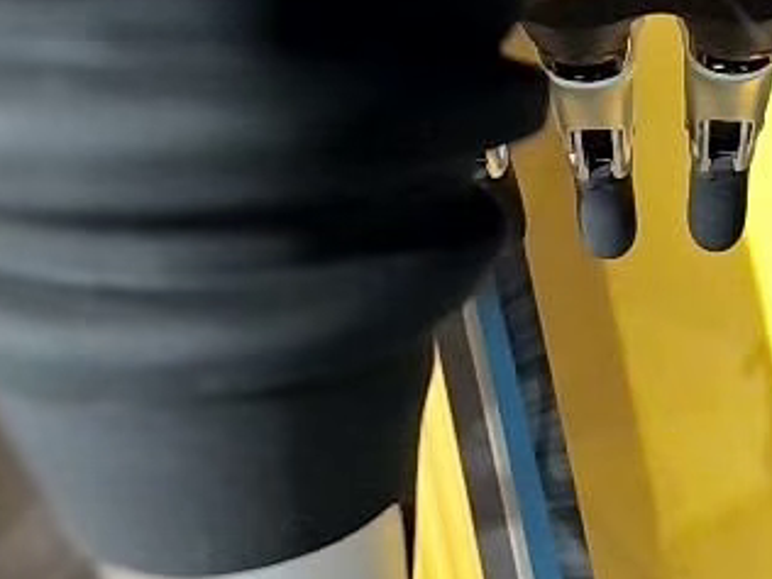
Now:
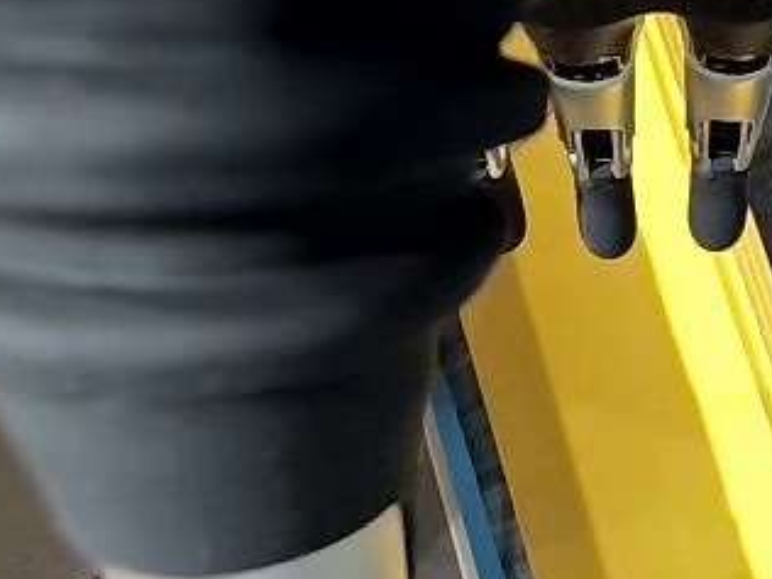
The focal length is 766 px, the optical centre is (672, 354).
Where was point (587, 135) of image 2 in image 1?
on the gripper
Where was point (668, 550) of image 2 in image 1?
[712, 448]
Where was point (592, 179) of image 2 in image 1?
on the gripper
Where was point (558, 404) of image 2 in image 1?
[608, 291]
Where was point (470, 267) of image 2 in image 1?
on the gripper
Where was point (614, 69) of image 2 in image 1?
on the gripper
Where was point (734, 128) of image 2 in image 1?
on the gripper
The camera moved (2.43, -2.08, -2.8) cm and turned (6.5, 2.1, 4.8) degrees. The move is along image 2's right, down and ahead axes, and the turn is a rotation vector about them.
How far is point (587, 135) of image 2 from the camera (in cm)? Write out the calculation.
Same point in image 1: it moves with the camera, so can't triangulate
Depth: about 15.8 cm
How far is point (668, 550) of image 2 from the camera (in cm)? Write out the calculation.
Same point in image 1: (712, 448)
Lens distortion: small
Without the rotation = (712, 448) rotated by (-6.5, -2.1, -4.8) degrees = (696, 535)
Disparity in x = 696 - 668 = 28 px
Pixels from centre = 696 - 672 = 24 px
Depth = (focal length * move right - pixels from centre * move ahead) / disparity = (766 * 2.43 - 24 * (-2.8)) / 28 = (1861.38 - (-67.2)) / 28 = 1928.58 / 28 = 68.9 cm
